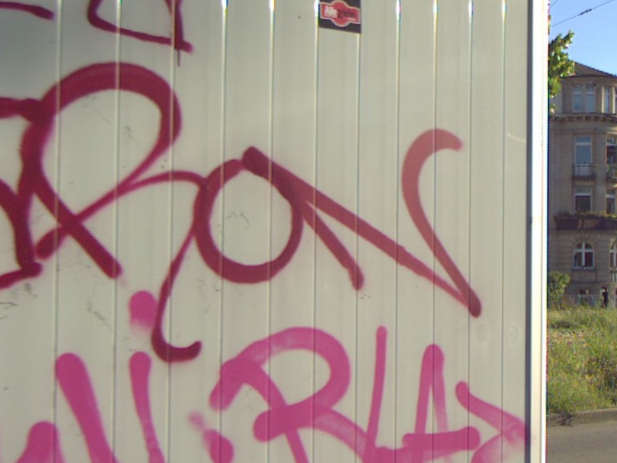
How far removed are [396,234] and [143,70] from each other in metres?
0.59

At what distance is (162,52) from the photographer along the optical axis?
4.48 ft

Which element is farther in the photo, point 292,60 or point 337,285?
point 337,285

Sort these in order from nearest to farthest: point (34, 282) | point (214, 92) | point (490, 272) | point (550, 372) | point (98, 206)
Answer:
1. point (34, 282)
2. point (98, 206)
3. point (214, 92)
4. point (490, 272)
5. point (550, 372)

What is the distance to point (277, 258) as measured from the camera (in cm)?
141

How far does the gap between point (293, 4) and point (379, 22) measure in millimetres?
243

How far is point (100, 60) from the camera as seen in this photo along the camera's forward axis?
4.67 feet

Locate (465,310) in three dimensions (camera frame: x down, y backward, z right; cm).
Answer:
(18, -175, 37)

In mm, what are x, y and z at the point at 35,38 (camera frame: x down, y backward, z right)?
(-309, -1349, -452)

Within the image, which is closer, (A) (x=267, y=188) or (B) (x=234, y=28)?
(B) (x=234, y=28)

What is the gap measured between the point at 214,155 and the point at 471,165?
0.69 meters

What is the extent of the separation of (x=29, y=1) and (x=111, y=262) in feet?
1.45

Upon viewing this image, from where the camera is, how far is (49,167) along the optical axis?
4.51 ft

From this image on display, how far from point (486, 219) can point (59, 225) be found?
3.12 feet

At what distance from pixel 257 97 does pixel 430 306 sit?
0.63m

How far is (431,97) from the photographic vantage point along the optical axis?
175 centimetres

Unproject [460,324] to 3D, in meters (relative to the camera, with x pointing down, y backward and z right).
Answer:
(0.20, -1.71, 0.35)

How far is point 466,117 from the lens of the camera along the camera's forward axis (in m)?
1.76

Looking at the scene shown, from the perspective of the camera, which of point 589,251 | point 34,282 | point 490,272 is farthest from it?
point 589,251

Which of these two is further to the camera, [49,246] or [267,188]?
[267,188]

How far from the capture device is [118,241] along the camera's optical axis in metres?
1.45

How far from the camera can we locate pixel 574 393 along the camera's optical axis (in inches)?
327

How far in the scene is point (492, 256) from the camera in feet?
5.89
